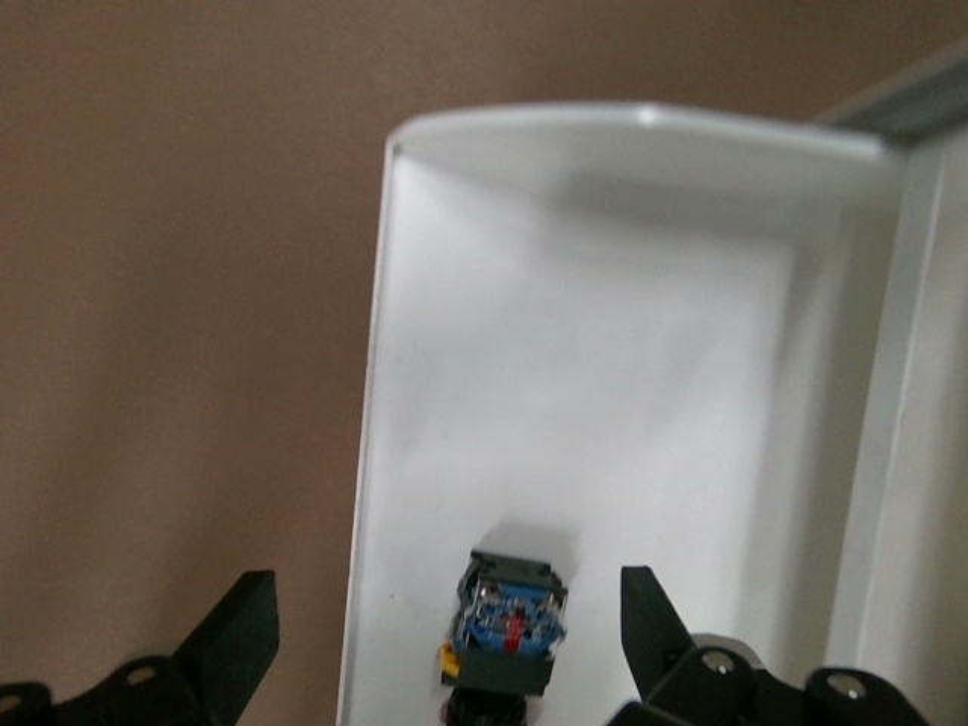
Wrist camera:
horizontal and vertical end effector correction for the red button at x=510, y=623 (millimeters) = right 20 / down 44
